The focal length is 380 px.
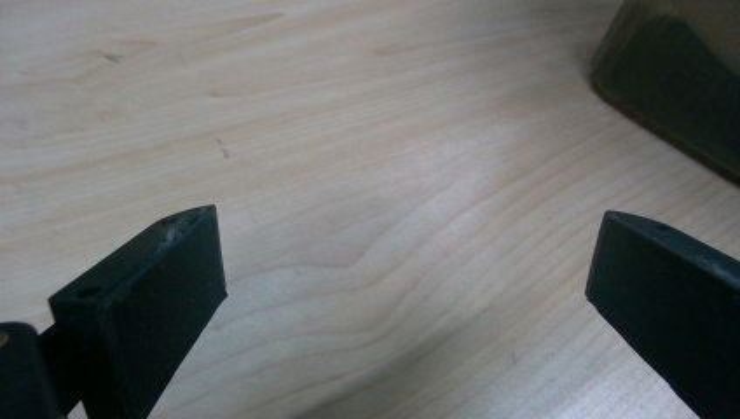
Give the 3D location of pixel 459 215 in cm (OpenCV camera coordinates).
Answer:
(3.8, 0.2, 16.0)

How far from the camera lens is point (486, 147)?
182 millimetres

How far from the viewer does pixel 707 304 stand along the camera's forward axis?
0.064 m

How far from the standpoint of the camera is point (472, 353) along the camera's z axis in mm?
131

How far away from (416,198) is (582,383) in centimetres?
9.0

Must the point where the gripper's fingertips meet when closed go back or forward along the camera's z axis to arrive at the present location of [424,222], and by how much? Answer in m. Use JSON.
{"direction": "forward", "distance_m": 0.044}

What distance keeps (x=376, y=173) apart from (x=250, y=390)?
0.318 ft

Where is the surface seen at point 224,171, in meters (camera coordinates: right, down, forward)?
(-0.063, -0.016, 0.163)

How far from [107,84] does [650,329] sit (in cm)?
23.1

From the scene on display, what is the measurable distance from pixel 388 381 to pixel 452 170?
0.309ft

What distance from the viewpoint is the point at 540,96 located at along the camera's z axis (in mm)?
204

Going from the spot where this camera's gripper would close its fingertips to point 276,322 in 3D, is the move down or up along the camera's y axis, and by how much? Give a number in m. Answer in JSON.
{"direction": "down", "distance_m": 0.031}

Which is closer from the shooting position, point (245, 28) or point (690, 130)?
point (690, 130)

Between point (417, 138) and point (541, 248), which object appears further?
point (417, 138)

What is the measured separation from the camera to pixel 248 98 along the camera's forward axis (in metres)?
0.187

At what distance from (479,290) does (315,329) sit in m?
0.062

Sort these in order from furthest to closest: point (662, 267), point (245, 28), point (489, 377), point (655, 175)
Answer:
point (245, 28), point (655, 175), point (489, 377), point (662, 267)

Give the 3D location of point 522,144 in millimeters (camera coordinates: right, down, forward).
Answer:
(75, -32, 185)

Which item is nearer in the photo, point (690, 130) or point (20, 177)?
point (20, 177)

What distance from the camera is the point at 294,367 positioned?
0.408 feet

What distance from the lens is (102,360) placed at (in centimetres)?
5.7

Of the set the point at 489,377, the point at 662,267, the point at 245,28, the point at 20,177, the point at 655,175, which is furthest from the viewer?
the point at 245,28

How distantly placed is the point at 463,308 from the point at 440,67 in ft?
0.445

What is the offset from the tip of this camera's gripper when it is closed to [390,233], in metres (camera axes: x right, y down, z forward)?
(-0.002, 0.002, 0.040)

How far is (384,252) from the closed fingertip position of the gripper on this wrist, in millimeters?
37

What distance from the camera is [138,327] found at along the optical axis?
0.063 m

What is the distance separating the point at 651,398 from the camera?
0.128 m
